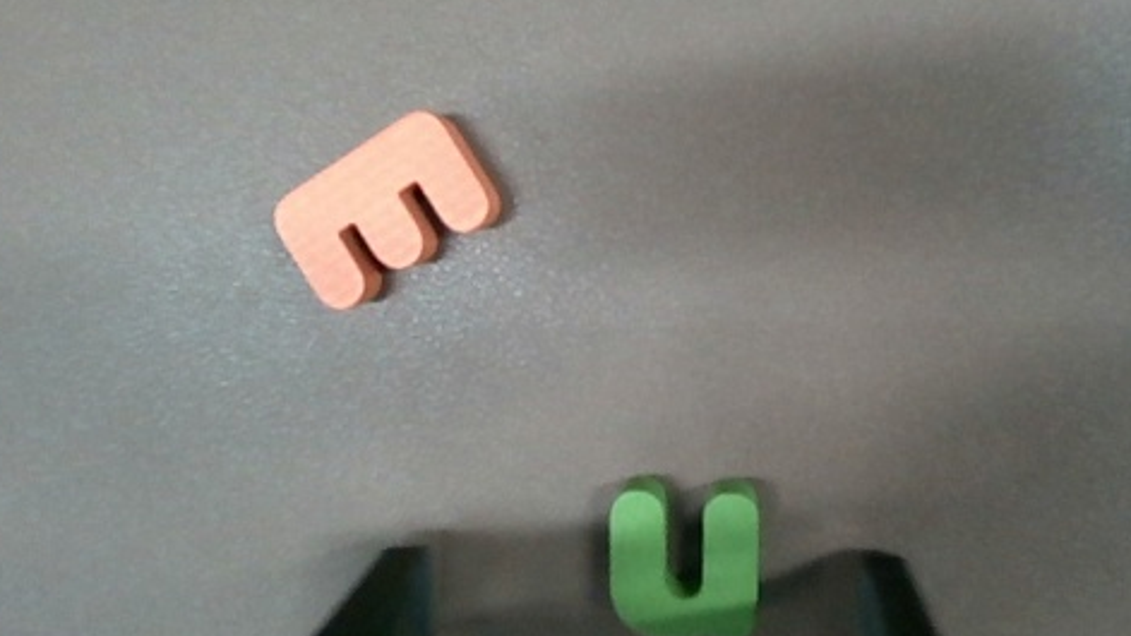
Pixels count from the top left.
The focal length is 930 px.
Rotate the picture so its left edge becomes the top. Is the small green foam letter at (659, 606) now below or above the orange letter at (366, 193)?
(a) above (b) below
Answer:
b
Which way, left or right in the image, would the orange letter at (366, 193) be shoved if the small green foam letter at (659, 606) were pushed straight into it?
(a) right (b) left
Answer:
b
Reading the photo as a north-up map, which of the small green foam letter at (659, 606) or the orange letter at (366, 193) would you reach first when walking in from its northern edge?
(a) the orange letter (b) the small green foam letter
Answer:
a
